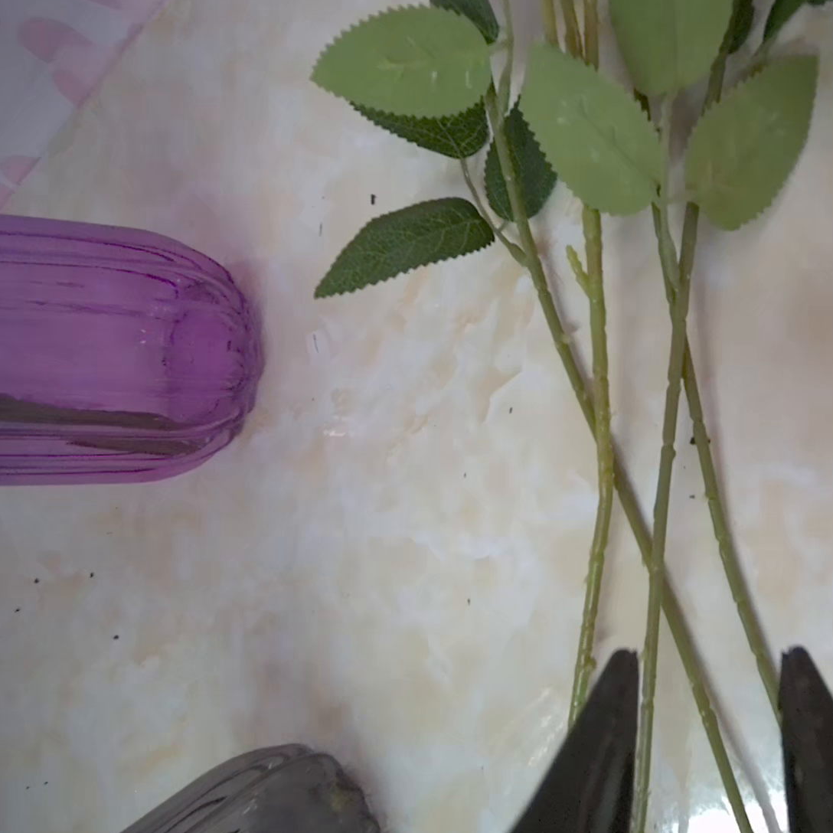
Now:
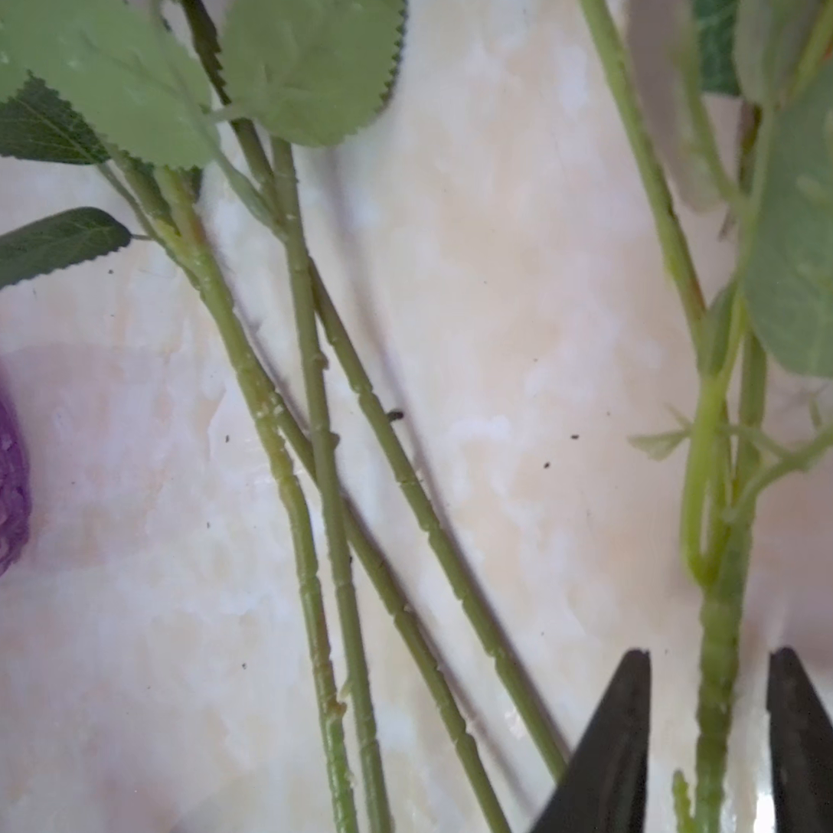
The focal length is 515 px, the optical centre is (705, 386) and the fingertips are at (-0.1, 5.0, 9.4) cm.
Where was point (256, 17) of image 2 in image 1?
[717, 128]
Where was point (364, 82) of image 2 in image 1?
[763, 186]
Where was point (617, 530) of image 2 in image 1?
out of view
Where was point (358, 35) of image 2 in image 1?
[773, 152]
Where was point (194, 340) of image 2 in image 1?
[498, 320]
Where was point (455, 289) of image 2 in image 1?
[793, 360]
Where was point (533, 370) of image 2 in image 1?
out of view
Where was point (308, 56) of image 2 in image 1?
[740, 163]
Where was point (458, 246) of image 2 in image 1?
[806, 330]
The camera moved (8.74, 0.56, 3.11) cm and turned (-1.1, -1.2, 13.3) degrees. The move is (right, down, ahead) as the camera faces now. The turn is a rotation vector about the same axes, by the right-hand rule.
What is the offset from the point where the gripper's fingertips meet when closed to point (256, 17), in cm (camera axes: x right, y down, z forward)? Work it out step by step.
In image 1: (717, 128)
Lens distortion: small
Corrected for the turn = (717, 128) rotated by (1.1, 1.2, -13.3) degrees = (666, 119)
Disparity in x = 666 - 256 = 410 px
Pixels from centre = 666 - 705 = -39 px
Depth = (focal length * move right - pixels from centre * move ahead) / disparity = (515 * 8.74 - (-39) * 3.11) / 410 = (4501.1 - (-121.29)) / 410 = 4622.39 / 410 = 11.3 cm
Right of the camera: about -9.9 cm
Down from the camera: about -7.6 cm
Offset = (right, down, depth) - fingertips = (-9.9, -7.6, 11.3) - (-0.1, 5.0, 9.4) = (-9.8, -12.6, 1.9) cm
If I closed now, would that point be between the fingertips? no
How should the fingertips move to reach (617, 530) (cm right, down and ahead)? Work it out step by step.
In image 1: out of view, so can't triangulate
Depth by eye: about 11.4 cm
Right of the camera: about -1.9 cm
Down from the camera: about 3.0 cm
Offset = (right, down, depth) - fingertips = (-1.9, 3.0, 11.4) - (-0.1, 5.0, 9.4) = (-1.8, -2.0, 2.0) cm
If I closed now, would that point be between the fingertips? no
